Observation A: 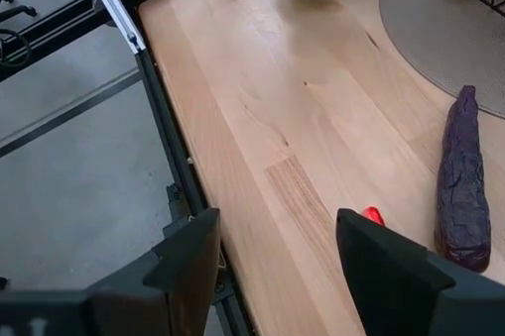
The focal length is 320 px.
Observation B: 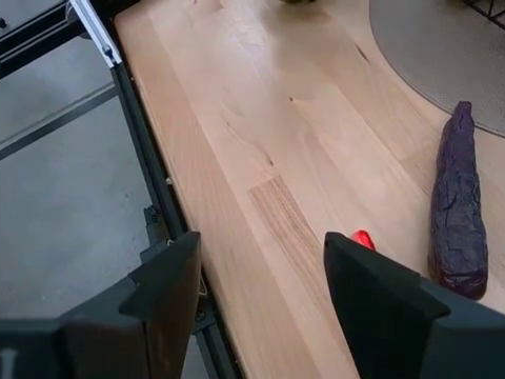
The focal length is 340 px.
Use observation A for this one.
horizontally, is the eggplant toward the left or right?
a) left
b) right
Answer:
b
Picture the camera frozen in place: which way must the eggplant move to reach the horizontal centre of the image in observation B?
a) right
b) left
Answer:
b
